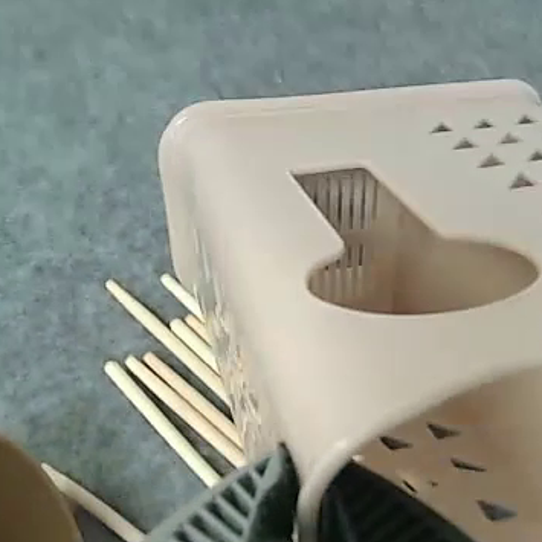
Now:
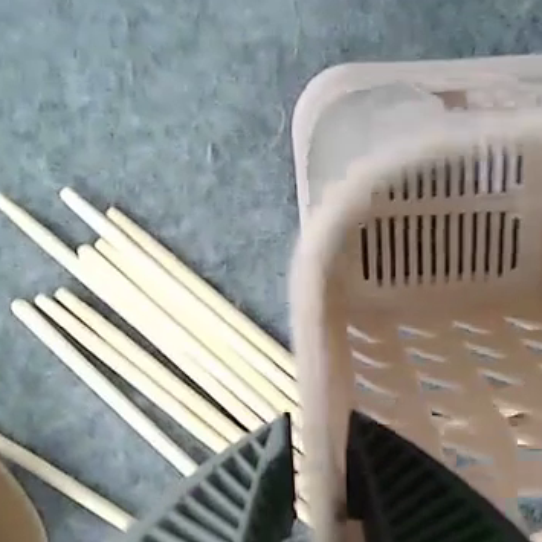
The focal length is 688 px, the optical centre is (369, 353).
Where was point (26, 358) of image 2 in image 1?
[106, 415]
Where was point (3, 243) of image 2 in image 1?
[106, 323]
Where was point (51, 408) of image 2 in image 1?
[121, 460]
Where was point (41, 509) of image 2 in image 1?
out of view
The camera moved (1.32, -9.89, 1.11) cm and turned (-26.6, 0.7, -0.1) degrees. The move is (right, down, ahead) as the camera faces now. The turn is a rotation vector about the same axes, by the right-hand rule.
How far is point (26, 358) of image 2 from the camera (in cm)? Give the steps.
In image 1: (106, 415)
Lens distortion: small
Corrected for the turn = (106, 415) rotated by (26.6, -0.7, 0.1) degrees = (77, 82)
Shift in y = 82 - 358 = -276 px
Pixels from centre = 82 - 353 = -271 px
Depth = (focal length * move down - pixels from centre * move ahead) / shift = (688 * (-9.89) - (-271) * 1.11) / (-276) = (-6804.32 - (-300.81)) / (-276) = -6503.51 / (-276) = 23.6 cm
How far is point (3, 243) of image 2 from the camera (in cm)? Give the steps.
In image 1: (106, 323)
Lens distortion: small
Corrected for the turn = (106, 323) rotated by (26.6, -0.7, 0.1) degrees = (58, -32)
Shift in y = -32 - 243 = -275 px
Pixels from centre = -32 - 353 = -385 px
Depth = (focal length * move down - pixels from centre * move ahead) / shift = (688 * (-9.89) - (-385) * 1.11) / (-275) = (-6804.32 - (-427.35)) / (-275) = -6376.97 / (-275) = 23.2 cm
